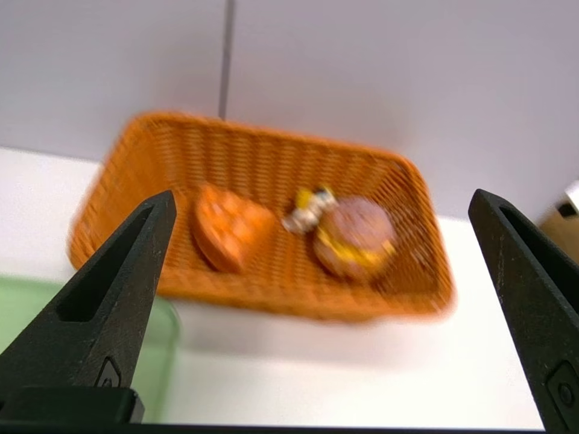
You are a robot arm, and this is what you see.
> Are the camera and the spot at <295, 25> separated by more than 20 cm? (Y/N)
Y.
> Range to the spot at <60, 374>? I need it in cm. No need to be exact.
7 cm.
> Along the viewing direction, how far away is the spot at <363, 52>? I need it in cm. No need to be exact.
36 cm.
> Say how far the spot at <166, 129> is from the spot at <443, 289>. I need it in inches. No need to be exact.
12 in.
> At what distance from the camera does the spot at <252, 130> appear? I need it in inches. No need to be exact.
16 in.
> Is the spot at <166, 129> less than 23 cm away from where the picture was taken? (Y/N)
N.
